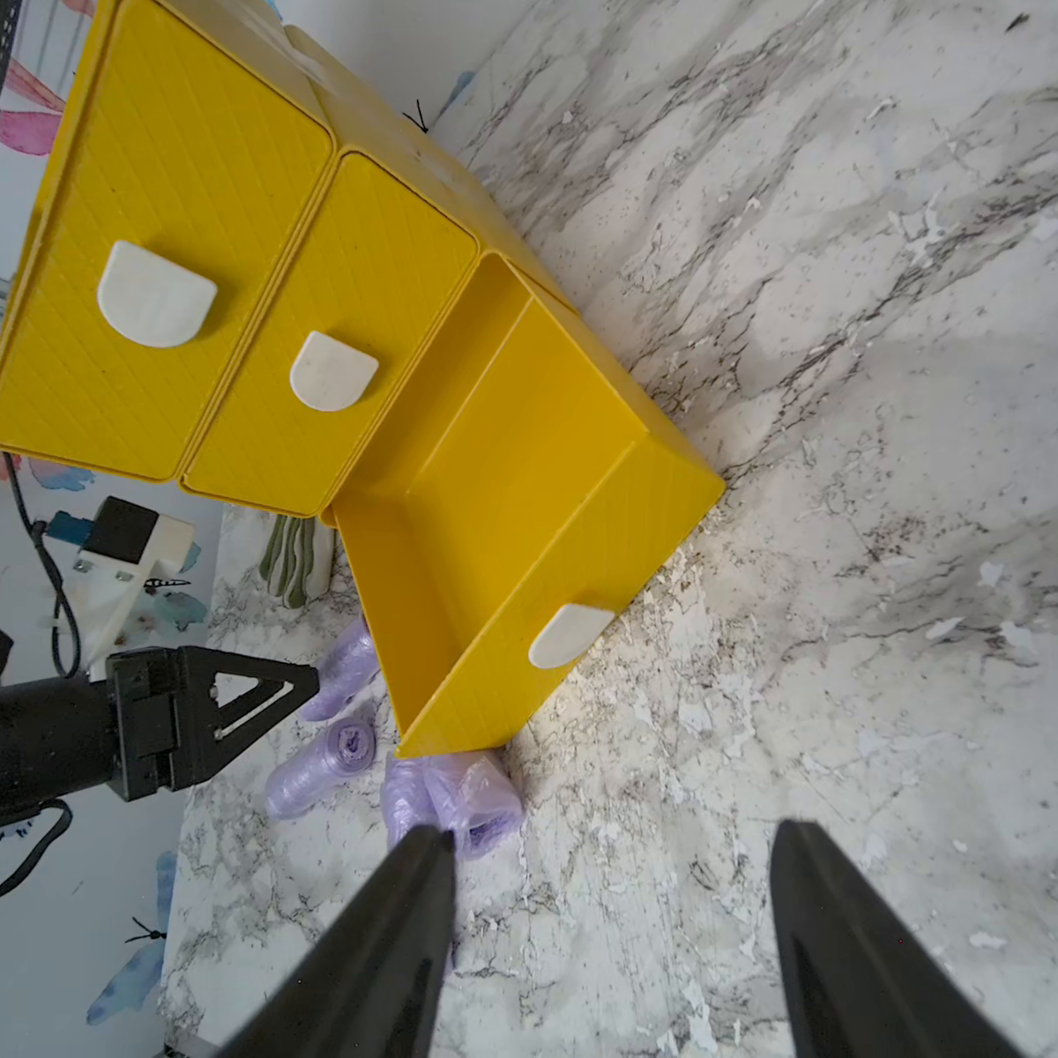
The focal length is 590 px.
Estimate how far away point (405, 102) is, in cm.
53.9
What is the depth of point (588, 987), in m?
0.258
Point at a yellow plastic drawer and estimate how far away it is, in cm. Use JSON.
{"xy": [189, 163], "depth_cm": 22.0}
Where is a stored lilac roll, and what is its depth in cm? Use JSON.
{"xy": [336, 758], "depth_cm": 38.1}
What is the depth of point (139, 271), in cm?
22.9
